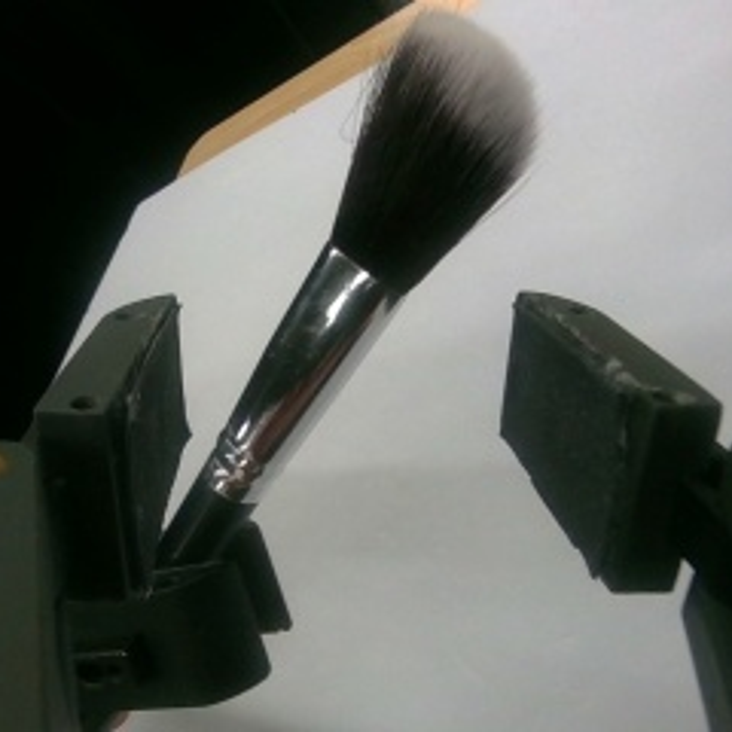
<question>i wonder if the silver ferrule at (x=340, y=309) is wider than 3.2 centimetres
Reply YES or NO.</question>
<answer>NO</answer>
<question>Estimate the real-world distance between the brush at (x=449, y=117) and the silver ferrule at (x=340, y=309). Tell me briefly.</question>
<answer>Just about 3.2 centimetres.</answer>
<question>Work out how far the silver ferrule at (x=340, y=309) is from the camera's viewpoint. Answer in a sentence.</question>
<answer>That's 10.4 centimetres.</answer>
